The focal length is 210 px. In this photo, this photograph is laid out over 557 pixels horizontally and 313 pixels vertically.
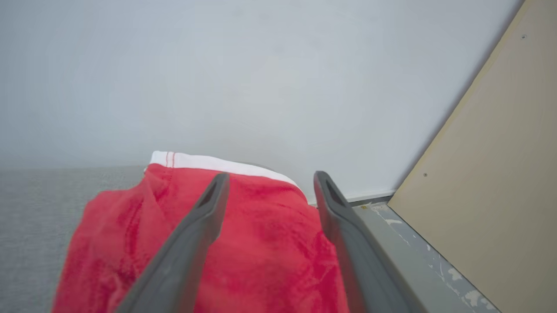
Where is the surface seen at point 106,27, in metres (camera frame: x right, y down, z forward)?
(-0.209, -0.160, 0.251)

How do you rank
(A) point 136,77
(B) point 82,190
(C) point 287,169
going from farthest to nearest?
1. (C) point 287,169
2. (A) point 136,77
3. (B) point 82,190

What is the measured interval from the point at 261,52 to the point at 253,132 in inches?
5.90

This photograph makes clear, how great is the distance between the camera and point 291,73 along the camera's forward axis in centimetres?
37.5

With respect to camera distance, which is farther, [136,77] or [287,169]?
[287,169]

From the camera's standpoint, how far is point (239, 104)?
378 mm

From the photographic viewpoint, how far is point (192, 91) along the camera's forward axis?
0.34m

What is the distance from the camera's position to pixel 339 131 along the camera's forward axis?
50.1 cm

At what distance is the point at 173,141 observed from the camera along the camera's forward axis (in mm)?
377

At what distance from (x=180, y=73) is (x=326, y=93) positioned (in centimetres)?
26.5

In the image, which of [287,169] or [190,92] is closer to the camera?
[190,92]

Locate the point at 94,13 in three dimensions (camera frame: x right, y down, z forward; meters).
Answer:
(-0.215, -0.170, 0.239)

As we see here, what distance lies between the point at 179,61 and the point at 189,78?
28 mm

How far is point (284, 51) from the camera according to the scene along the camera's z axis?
0.35 metres

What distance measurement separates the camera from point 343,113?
0.47m

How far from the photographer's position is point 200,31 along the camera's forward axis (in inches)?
11.48

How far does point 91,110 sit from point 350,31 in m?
0.43

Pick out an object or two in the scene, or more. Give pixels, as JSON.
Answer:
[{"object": "beige panel", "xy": [491, 174]}, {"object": "white waistband", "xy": [217, 163]}, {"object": "garment", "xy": [261, 256]}]
